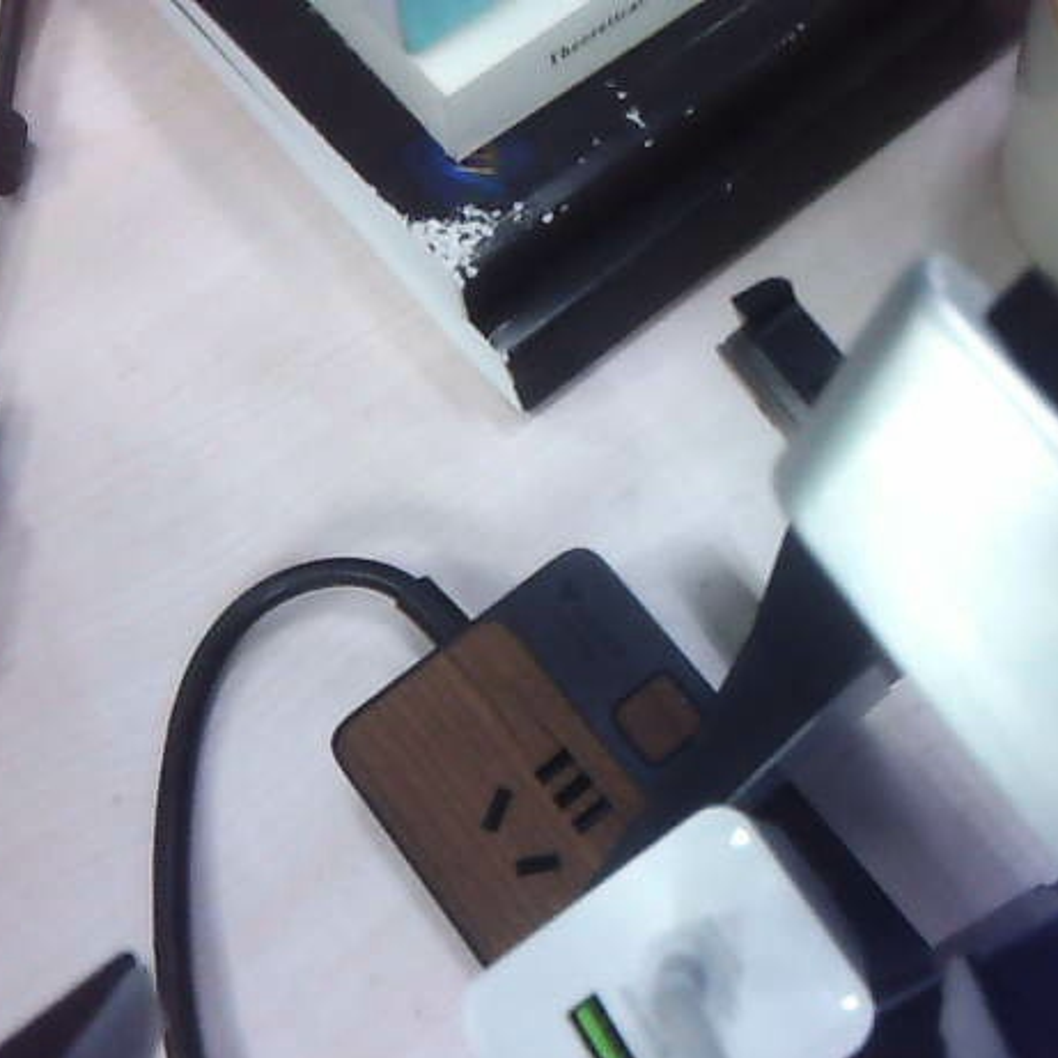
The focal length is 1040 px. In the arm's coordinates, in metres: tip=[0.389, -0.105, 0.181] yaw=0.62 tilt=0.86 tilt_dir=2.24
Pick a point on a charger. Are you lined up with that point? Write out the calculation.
Charger: pixel (675, 976)
Spot straight below the gripper: (598, 961)
Error right in the picture ≈ 0.010 m
Error up in the picture ≈ -0.001 m
Picture right, in the arm's axes = (cos(yaw), sin(yaw)) = (cos(0.62), sin(0.62)) = (0.814, 0.581)
Picture up, in the arm's axes = (-sin(yaw), cos(yaw)) = (-0.581, 0.814)
Move = error right · picture right + error up · picture up = 0.010 · (0.814, 0.581) + (-0.001) · (-0.581, 0.814) = (0.009, 0.005) m
New position = tip + move = (0.389, -0.105) + (0.009, 0.005) = (0.398, -0.100) m
Distance to move = √(0.009² + 0.005²) = 0.010 m
Lined up (within 0.02 m)? 0.010 < 0.02, so yes
